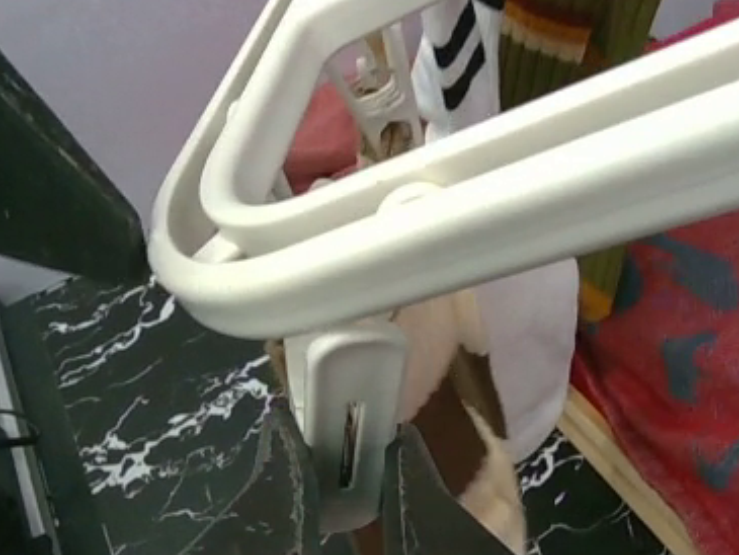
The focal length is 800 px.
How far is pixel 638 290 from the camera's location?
0.482 m

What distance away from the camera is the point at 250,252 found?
0.359ft

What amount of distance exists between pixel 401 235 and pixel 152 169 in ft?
2.582

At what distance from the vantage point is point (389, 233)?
0.302 feet

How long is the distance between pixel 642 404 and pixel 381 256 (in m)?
0.433

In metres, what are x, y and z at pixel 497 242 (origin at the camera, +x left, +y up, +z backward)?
(-0.014, 0.004, -0.088)

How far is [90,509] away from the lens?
0.597 meters

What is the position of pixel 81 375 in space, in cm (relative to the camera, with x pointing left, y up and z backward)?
(25.5, -8.7, -69.6)

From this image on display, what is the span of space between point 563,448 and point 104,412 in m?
0.377

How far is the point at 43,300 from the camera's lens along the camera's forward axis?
779 mm

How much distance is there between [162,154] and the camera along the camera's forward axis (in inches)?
32.80

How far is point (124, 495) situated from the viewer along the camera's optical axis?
599 mm

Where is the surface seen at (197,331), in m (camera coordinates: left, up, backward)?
(0.153, -0.048, -0.704)

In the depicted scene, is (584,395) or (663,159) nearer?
(663,159)

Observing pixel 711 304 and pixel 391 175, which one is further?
pixel 711 304

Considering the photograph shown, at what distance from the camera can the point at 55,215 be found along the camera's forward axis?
13.2 centimetres

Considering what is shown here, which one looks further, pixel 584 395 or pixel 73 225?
pixel 584 395

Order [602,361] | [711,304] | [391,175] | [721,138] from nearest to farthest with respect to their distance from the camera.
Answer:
[721,138] → [391,175] → [711,304] → [602,361]

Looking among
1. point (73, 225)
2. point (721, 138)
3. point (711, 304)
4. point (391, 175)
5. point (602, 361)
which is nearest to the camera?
point (721, 138)

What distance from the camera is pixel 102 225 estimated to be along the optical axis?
0.424 feet

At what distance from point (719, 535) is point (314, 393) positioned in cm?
40.1

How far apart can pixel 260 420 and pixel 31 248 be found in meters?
0.499

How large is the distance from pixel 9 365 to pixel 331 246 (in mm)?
717
